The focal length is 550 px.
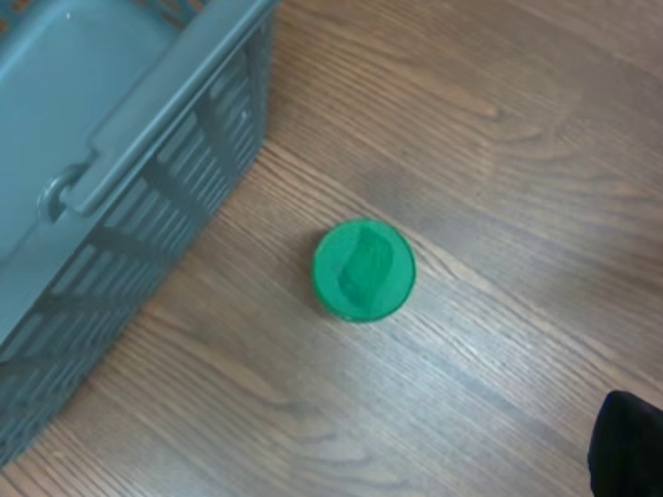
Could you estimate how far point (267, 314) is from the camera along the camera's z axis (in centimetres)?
42.8

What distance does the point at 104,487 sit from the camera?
1.332 feet

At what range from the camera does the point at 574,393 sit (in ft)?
1.40

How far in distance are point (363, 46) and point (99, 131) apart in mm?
332

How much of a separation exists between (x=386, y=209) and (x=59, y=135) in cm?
26.8

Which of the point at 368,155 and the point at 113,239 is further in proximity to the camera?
the point at 368,155

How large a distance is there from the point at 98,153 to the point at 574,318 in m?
0.38

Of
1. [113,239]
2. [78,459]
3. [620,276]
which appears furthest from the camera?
[620,276]

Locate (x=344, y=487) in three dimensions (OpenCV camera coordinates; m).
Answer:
(0.009, 0.177, 0.412)

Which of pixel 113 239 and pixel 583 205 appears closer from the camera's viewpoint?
pixel 113 239

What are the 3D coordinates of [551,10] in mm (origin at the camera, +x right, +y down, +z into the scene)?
(182, -199, 473)

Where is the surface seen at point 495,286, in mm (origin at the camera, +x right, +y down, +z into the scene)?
(124, 29, 437)

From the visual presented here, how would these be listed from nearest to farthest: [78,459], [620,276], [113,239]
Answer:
[113,239]
[78,459]
[620,276]

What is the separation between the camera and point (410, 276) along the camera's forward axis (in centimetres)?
35.3

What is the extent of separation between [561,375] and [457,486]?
4.42 inches

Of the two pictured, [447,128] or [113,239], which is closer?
[113,239]

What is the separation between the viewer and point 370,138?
1.482ft

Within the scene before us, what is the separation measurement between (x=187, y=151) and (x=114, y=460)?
279 mm

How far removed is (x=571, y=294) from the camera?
17.22 inches

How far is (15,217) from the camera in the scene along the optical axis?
40.0 centimetres

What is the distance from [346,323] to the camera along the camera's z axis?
42.9 cm

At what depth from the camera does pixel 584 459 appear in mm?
420

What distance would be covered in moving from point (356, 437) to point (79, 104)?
0.34 meters
